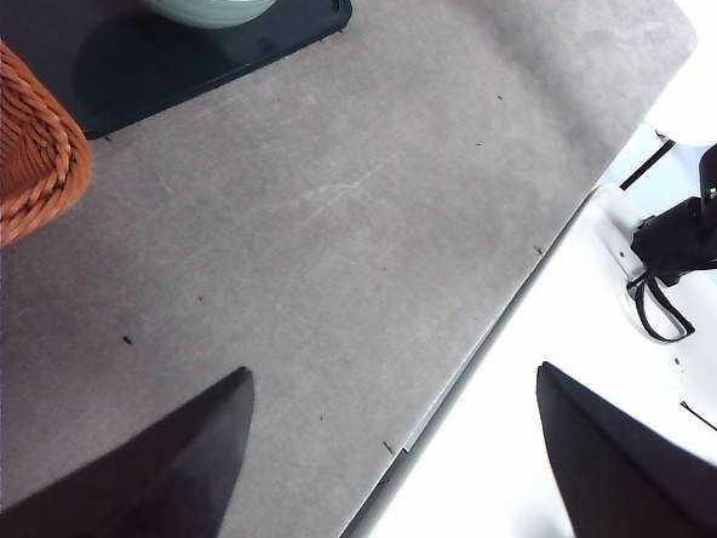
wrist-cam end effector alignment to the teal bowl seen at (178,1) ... Left: 0.123 m and up: 0.092 m
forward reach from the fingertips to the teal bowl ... 0.232 m
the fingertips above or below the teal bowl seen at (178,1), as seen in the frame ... Below
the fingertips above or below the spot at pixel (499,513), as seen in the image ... Above
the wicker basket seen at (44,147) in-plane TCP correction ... Left: 0.161 m and up: 0.026 m
